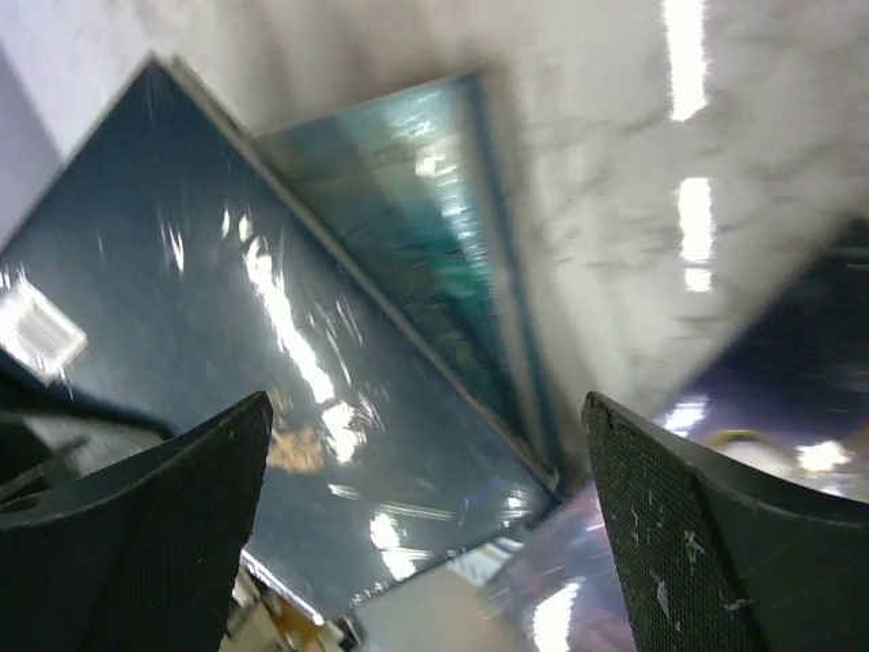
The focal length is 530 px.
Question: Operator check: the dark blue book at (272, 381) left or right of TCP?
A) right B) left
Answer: B

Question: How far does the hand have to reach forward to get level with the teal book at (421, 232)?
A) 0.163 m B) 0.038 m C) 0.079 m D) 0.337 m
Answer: C

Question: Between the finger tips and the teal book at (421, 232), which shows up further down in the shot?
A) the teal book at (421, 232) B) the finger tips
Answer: B

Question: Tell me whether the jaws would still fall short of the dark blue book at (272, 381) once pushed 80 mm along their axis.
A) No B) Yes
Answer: A

